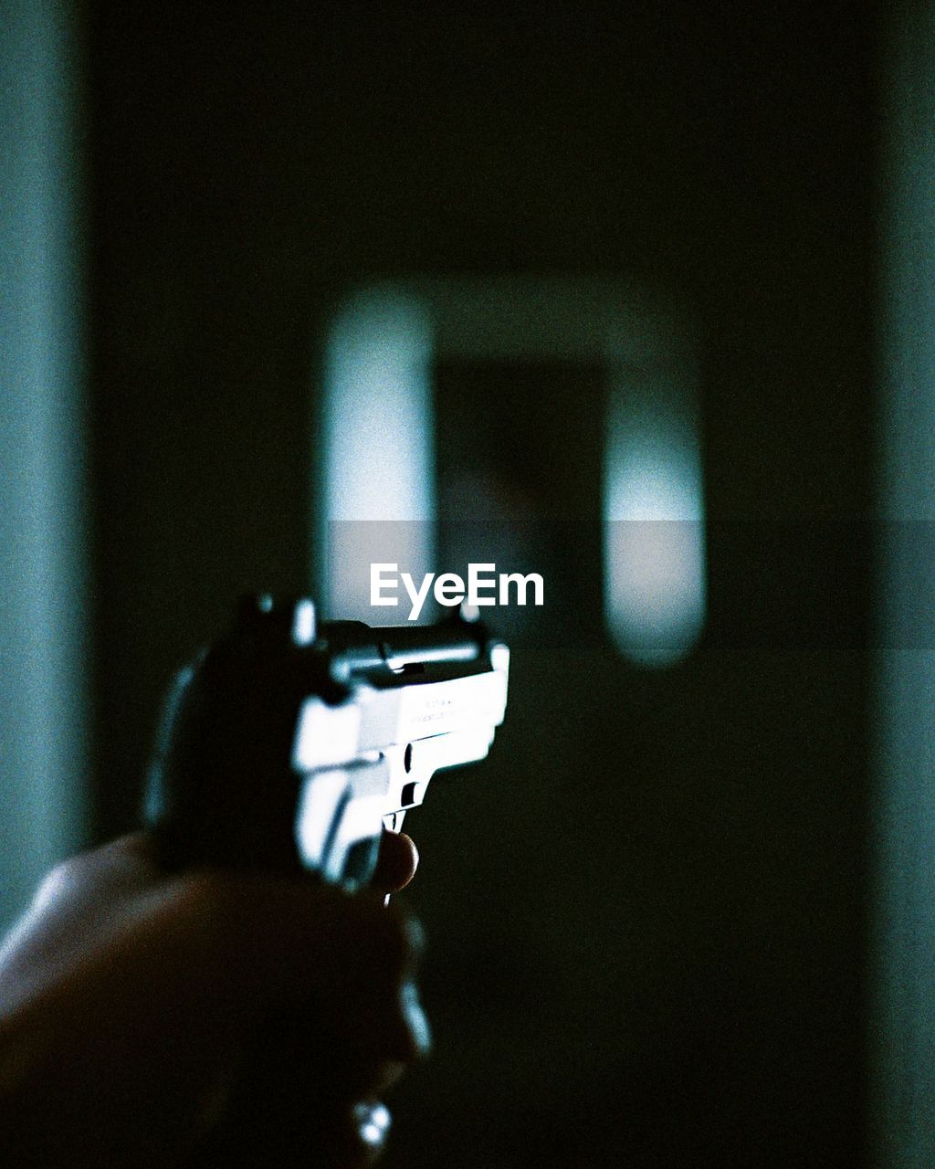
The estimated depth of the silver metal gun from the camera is 433 mm.
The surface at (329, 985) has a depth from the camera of 415 mm.
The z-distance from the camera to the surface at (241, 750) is 425 mm.
